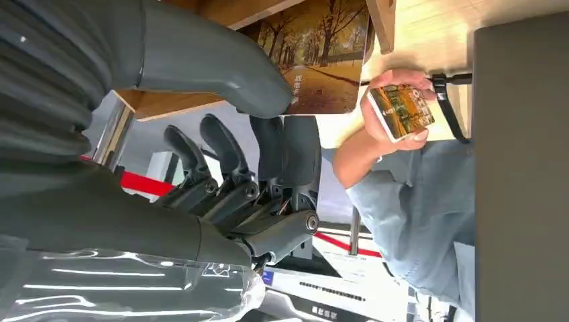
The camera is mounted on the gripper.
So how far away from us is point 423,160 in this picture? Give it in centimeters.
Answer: 79.3 centimeters
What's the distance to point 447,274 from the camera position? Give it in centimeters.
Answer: 67.8 centimeters
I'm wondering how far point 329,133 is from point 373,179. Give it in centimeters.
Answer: 16.6 centimeters
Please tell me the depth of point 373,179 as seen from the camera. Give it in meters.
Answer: 0.691 meters
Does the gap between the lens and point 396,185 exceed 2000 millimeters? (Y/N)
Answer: N
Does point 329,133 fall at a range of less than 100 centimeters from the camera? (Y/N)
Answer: Y
